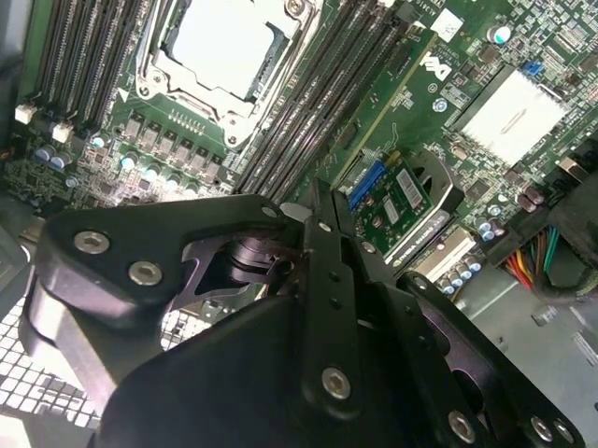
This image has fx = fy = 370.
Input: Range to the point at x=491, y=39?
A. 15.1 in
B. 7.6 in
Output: B
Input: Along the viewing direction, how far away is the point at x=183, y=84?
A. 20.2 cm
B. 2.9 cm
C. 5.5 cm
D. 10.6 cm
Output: A
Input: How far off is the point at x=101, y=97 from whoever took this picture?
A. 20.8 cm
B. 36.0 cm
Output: A
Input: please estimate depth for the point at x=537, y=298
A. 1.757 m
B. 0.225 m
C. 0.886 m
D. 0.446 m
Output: B
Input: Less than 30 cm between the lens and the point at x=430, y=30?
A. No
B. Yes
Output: B
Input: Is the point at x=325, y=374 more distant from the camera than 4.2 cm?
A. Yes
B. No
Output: A
